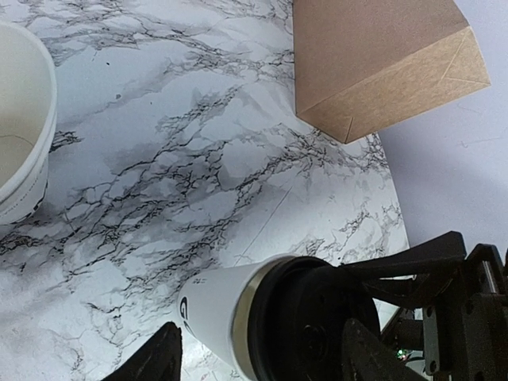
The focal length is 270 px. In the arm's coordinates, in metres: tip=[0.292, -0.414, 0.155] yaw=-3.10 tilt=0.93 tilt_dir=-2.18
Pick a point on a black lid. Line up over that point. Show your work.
Black lid: at (305, 299)
Where the gripper would land: (152, 296)
Error right in the picture ≈ 0.028 m
Error up in the picture ≈ 0.011 m
Picture right, in the arm's axes = (cos(yaw), sin(yaw)) = (cos(-3.10), sin(-3.10)) = (-0.999, -0.042)
Picture up, in the arm's axes = (-sin(yaw), cos(yaw)) = (0.042, -0.999)
Move = error right · picture right + error up · picture up = 0.028 · (-0.999, -0.042) + 0.011 · (0.042, -0.999) = (-0.028, -0.012) m
New position = tip + move = (0.292, -0.414) + (-0.028, -0.012) = (0.264, -0.426) m
Distance to move = √((-0.028)² + (-0.012)²) = 0.030 m
Lined up before moving (within 0.02 m)? 0.030 ≥ 0.02, so no
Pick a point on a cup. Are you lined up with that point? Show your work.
Cup: at (272, 317)
Where the gripper would land: (152, 296)
Error right in the picture ≈ 0.017 m
Error up in the picture ≈ 0.003 m
Picture right, in the arm's axes = (cos(yaw), sin(yaw)) = (cos(-3.10), sin(-3.10)) = (-0.999, -0.042)
Picture up, in the arm's axes = (-sin(yaw), cos(yaw)) = (0.042, -0.999)
Move = error right · picture right + error up · picture up = 0.017 · (-0.999, -0.042) + 0.003 · (0.042, -0.999) = (-0.017, -0.004) m
New position = tip + move = (0.292, -0.414) + (-0.017, -0.004) = (0.275, -0.418) m
Distance to move = √((-0.017)² + (-0.004)²) = 0.017 m
Lined up (within 0.02 m)? 0.017 < 0.02, so yes
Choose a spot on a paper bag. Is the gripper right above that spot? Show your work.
Paper bag: at (378, 63)
Where the gripper would land: (152, 296)
Error right in the picture ≈ 0.179 m
Error up in the picture ≈ 0.241 m
Picture right, in the arm's axes = (cos(yaw), sin(yaw)) = (cos(-3.10), sin(-3.10)) = (-0.999, -0.042)
Picture up, in the arm's axes = (-sin(yaw), cos(yaw)) = (0.042, -0.999)
Move = error right · picture right + error up · picture up = 0.179 · (-0.999, -0.042) + 0.241 · (0.042, -0.999) = (-0.169, -0.248) m
New position = tip + move = (0.292, -0.414) + (-0.169, -0.248) = (0.123, -0.662) m
Distance to move = √((-0.169)² + (-0.248)²) = 0.300 m
Lined up (within 0.02 m)? 0.300 ≥ 0.02, so no
